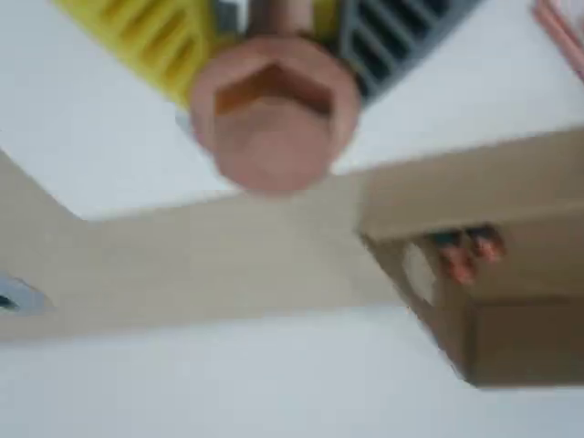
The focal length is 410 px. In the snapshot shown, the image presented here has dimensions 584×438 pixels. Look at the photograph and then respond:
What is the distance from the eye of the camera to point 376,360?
40.4cm

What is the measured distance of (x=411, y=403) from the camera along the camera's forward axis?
39.7 cm

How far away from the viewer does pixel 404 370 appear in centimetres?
40.0

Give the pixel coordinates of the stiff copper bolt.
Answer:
[275, 115]
